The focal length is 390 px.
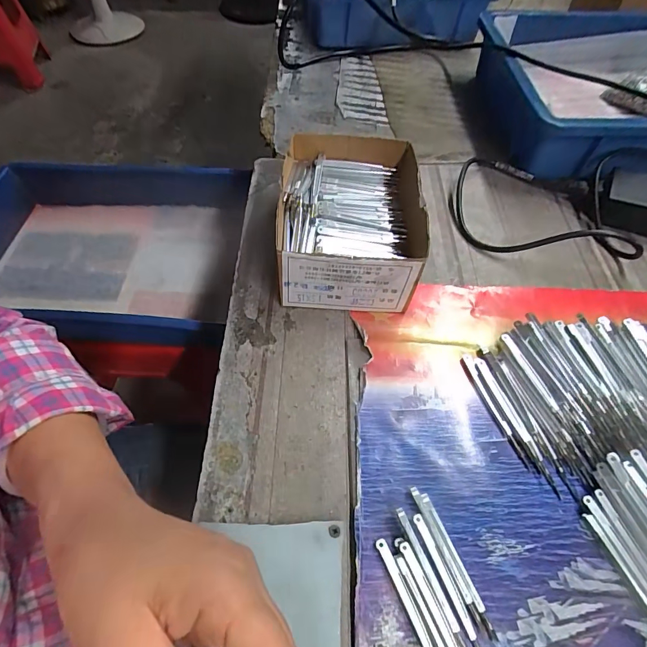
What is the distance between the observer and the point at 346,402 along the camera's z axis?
30.7cm

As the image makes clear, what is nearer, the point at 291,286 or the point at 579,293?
the point at 291,286

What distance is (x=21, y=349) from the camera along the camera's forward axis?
265mm

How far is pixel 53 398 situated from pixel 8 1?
2.006 meters

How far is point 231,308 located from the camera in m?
0.349

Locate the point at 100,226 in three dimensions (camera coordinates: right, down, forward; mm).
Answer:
(-349, -152, 613)

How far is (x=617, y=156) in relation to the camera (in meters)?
0.415

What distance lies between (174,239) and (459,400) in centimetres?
48.0

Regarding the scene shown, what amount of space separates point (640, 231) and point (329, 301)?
0.350 m

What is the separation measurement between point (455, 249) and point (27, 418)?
0.376 metres

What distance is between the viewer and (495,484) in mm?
276

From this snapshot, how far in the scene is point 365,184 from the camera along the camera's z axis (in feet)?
1.314

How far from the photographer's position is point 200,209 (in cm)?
62.5

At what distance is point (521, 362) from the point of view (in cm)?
30.9

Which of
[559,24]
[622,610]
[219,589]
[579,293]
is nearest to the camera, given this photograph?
[219,589]

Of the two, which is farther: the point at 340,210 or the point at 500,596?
the point at 340,210

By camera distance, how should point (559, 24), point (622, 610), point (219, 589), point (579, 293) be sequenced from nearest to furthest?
point (219, 589) → point (622, 610) → point (579, 293) → point (559, 24)

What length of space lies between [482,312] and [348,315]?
0.399ft

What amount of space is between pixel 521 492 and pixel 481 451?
0.035m

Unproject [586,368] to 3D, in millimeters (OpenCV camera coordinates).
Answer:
(203, 35, 301)

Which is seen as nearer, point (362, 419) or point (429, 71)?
point (362, 419)

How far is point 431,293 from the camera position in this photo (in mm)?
365

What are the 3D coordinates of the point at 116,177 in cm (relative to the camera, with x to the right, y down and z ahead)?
(-30.9, -21.8, 58.5)
